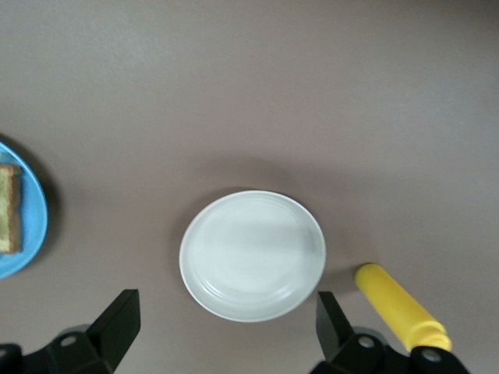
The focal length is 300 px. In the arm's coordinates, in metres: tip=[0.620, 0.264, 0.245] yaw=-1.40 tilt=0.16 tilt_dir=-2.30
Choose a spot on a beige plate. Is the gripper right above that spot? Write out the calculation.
Beige plate: pixel (251, 256)
Spot straight below the gripper: (223, 189)
Offset right in the image ≈ 0.038 m
Offset up in the image ≈ -0.100 m
Image right, in the arm's axes = (cos(yaw), sin(yaw)) = (cos(-1.40), sin(-1.40)) = (0.170, -0.985)
Image up, in the arm's axes = (-sin(yaw), cos(yaw)) = (0.985, 0.170)
Move = offset right × image right + offset up × image up = 0.038 × (0.170, -0.985) + (-0.100) × (0.985, 0.170) = (-0.092, -0.054) m
New position = tip + move = (0.620, 0.264) + (-0.092, -0.054) = (0.528, 0.210) m
Length of the move = √((-0.092)² + (-0.054)²) = 0.107 m
Lined up (within 0.02 m)? 0.107 ≥ 0.02, so no
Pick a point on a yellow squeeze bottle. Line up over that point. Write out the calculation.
Yellow squeeze bottle: pixel (401, 315)
Spot straight below the gripper: (223, 189)
Offset right in the image ≈ 0.208 m
Offset up in the image ≈ -0.138 m
Image right, in the arm's axes = (cos(yaw), sin(yaw)) = (cos(-1.40), sin(-1.40)) = (0.170, -0.985)
Image up, in the arm's axes = (-sin(yaw), cos(yaw)) = (0.985, 0.170)
Move = offset right × image right + offset up × image up = 0.208 × (0.170, -0.985) + (-0.138) × (0.985, 0.170) = (-0.101, -0.228) m
New position = tip + move = (0.620, 0.264) + (-0.101, -0.228) = (0.519, 0.036) m
Length of the move = √((-0.101)² + (-0.228)²) = 0.249 m
Already lined up (within 0.02 m)? 0.249 ≥ 0.02, so no
